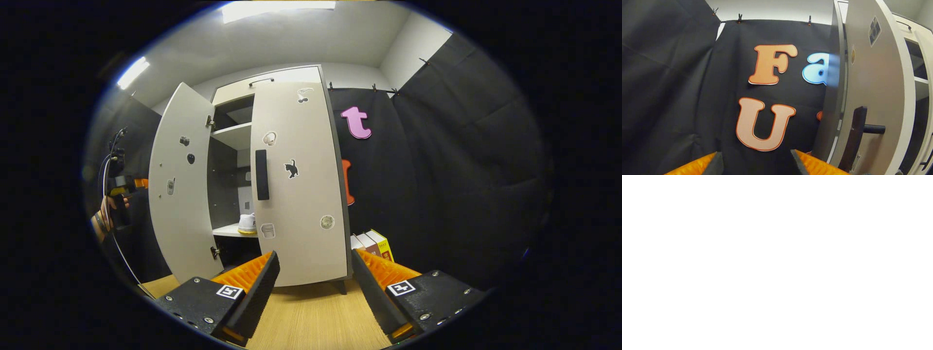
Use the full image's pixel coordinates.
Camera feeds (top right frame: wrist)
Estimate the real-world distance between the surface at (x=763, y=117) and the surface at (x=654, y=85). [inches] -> 23.8
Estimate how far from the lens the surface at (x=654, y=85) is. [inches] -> 18.7
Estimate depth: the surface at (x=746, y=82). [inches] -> 33.9
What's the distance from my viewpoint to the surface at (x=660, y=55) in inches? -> 19.6
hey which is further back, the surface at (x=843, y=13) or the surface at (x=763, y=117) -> surface at (x=763, y=117)
